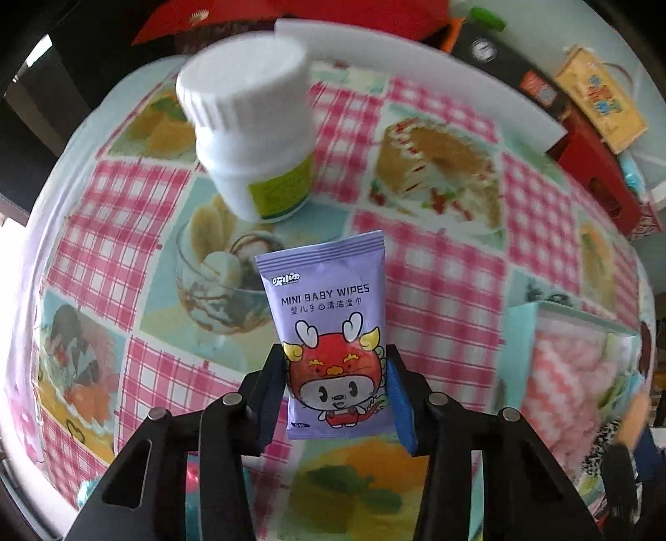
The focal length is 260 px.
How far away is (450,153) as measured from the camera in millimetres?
174

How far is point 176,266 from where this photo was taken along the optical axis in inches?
5.48

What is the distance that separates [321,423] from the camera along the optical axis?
0.337 ft

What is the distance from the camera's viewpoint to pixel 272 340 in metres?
0.137

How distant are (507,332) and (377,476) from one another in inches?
5.11

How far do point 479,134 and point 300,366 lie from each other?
251mm

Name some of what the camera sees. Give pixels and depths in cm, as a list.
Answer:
- white bottle (253, 129): 7.3 cm
- checked tablecloth (441, 291): 15.1 cm
- purple baby wipes pack (329, 316): 10.8 cm

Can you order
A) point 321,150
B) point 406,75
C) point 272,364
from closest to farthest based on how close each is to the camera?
1. point 272,364
2. point 321,150
3. point 406,75

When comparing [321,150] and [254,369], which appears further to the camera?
[321,150]

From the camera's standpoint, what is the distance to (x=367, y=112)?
0.572 ft

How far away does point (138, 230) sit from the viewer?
5.47 inches

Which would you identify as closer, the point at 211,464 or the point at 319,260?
the point at 211,464

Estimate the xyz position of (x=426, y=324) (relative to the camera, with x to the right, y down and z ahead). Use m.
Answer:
(0.057, 0.023, 0.145)

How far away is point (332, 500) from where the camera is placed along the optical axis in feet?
0.384

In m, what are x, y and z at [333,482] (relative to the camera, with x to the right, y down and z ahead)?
(0.001, 0.117, 0.120)

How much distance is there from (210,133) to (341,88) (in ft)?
0.555

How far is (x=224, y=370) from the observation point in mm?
130

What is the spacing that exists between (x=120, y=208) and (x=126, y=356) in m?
0.110
